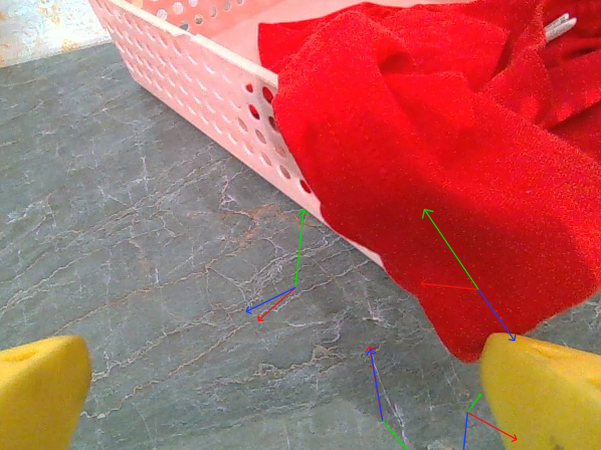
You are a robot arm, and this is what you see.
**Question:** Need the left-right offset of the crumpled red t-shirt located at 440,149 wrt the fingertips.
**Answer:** Right by 1.4 in.

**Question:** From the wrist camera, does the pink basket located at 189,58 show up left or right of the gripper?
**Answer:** Left.

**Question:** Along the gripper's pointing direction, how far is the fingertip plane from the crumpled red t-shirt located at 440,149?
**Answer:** 0.8 in.

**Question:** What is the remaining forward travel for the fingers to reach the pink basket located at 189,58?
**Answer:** 5.5 in.

